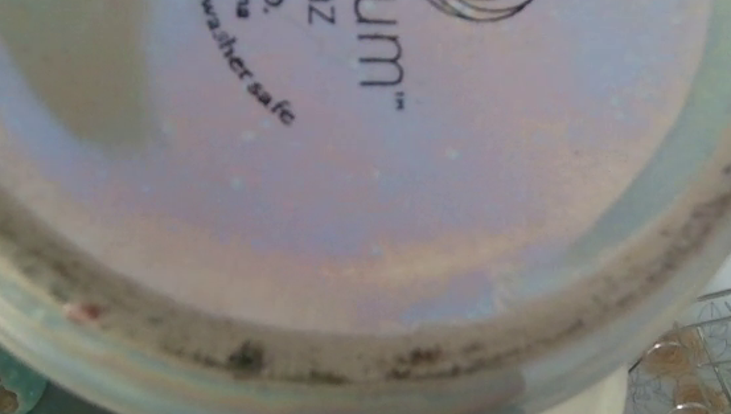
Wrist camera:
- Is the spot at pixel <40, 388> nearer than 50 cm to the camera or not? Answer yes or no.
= No.
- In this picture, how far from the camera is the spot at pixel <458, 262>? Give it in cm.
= 4.8
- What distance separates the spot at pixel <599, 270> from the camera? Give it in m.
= 0.049
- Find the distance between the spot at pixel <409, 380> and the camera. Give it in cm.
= 4.6
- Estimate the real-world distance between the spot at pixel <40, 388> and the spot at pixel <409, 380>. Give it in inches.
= 34.2
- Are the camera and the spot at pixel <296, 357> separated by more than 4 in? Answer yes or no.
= No.
